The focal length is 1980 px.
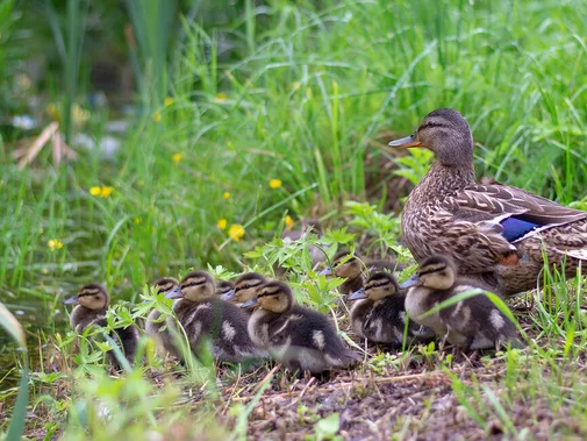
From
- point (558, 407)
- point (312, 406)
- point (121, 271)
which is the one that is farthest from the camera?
point (121, 271)

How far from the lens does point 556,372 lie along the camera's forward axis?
635 cm

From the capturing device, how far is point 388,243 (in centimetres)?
914

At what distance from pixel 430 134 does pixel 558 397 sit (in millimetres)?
3242

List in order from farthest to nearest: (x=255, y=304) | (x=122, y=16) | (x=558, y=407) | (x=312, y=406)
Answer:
(x=122, y=16) > (x=255, y=304) > (x=312, y=406) > (x=558, y=407)

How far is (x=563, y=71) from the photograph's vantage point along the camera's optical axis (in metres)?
11.4

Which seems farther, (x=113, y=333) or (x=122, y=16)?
(x=122, y=16)

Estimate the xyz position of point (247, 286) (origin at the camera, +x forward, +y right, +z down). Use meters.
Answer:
(7.93, -0.19, 0.27)

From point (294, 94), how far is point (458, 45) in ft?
4.53

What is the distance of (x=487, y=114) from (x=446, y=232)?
10.7ft

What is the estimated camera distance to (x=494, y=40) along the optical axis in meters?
12.3

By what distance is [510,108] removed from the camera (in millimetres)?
11066

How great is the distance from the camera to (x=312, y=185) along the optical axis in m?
10.9

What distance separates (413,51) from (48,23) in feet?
25.1

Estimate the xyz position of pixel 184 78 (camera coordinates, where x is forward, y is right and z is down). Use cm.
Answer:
(1289, -71, -92)

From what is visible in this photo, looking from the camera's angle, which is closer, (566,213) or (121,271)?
(566,213)

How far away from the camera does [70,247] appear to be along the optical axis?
12.5m

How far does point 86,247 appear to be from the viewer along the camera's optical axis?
12.5 m

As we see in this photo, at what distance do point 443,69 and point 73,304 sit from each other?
2814mm

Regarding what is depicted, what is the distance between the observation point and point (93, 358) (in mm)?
7211

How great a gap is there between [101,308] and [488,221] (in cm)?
199

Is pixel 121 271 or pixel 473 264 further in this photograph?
pixel 121 271

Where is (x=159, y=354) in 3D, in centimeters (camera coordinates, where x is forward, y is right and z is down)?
(822, -55, 55)
